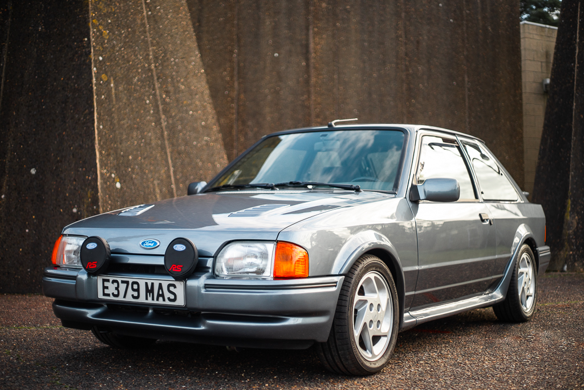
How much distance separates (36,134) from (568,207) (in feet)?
23.6

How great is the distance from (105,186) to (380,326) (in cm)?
381

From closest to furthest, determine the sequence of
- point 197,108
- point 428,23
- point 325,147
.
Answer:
point 325,147
point 197,108
point 428,23

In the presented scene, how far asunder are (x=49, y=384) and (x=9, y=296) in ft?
11.1

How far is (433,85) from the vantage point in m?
11.1

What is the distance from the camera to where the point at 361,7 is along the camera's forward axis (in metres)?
10.4

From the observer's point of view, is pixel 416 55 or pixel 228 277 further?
pixel 416 55

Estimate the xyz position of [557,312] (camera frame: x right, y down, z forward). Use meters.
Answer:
(2.47, 1.09, 5.50)

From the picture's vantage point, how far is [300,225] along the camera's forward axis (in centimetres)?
299

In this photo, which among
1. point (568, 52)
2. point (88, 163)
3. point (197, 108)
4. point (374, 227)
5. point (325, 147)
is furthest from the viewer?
point (568, 52)

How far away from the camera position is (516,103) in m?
12.1

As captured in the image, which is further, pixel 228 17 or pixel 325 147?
pixel 228 17

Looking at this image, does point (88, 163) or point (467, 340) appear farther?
point (88, 163)

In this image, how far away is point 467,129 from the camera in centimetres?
1145

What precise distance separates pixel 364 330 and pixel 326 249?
2.00 ft

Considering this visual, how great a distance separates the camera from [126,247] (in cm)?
315

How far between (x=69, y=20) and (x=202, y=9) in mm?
3476

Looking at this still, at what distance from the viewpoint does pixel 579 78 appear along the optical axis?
29.0ft

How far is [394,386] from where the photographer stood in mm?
3105

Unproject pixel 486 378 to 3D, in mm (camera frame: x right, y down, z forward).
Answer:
(1077, 1019, 3281)

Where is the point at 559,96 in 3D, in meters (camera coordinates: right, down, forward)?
(4.19, -1.55, 9.27)

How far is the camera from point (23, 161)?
6.26 m

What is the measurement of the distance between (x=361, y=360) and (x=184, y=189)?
4549 mm
